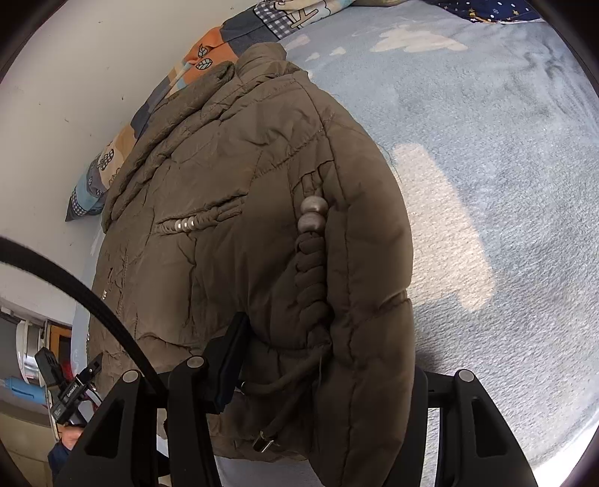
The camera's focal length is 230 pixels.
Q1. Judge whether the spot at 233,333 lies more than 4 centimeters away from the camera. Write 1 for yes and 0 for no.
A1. 1

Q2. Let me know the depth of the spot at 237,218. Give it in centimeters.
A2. 12.6 centimeters

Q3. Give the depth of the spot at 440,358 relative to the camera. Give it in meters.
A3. 0.082 meters

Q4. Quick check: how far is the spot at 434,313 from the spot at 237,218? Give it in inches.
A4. 4.4 inches

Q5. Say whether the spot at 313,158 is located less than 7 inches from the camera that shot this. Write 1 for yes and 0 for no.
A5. 1

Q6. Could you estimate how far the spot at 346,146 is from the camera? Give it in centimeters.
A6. 9.0 centimeters

